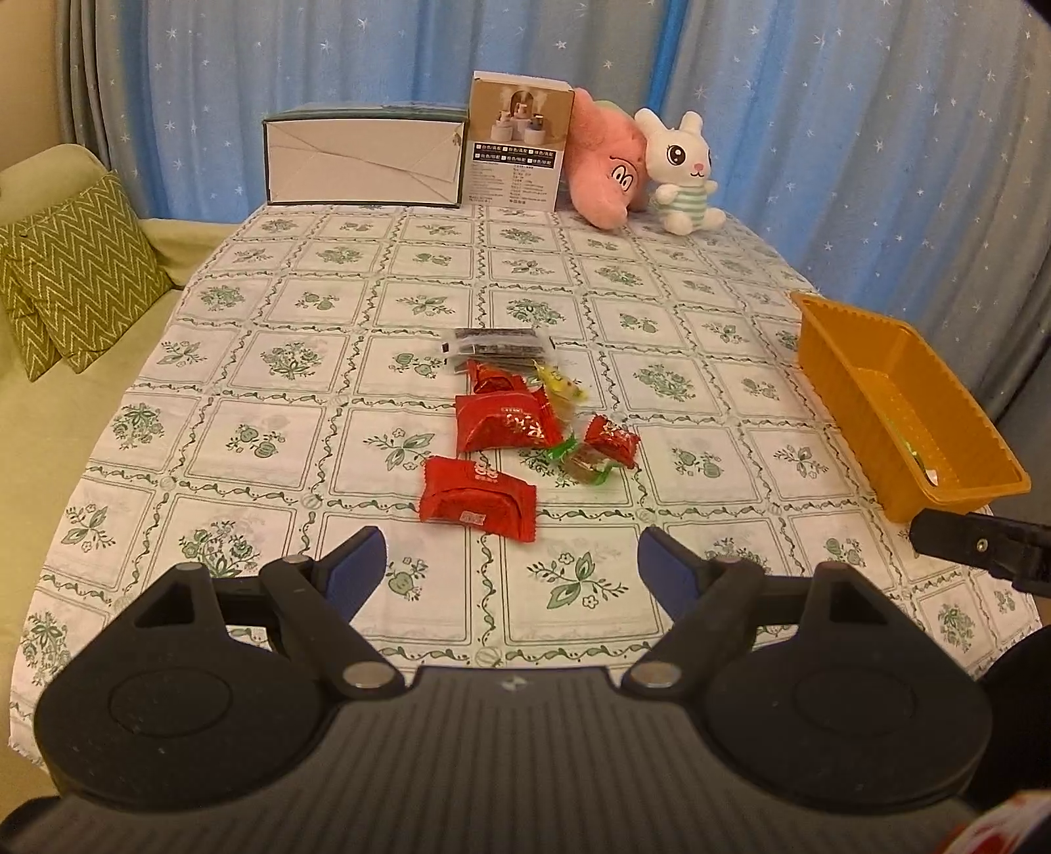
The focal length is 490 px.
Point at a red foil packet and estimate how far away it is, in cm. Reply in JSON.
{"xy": [479, 500], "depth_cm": 26.1}
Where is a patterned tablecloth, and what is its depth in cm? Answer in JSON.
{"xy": [295, 367], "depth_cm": 35.1}
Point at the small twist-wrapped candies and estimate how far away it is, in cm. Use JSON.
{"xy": [588, 464], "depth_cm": 30.3}
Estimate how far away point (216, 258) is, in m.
0.458
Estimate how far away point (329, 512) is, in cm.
26.6
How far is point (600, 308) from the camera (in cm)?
46.7
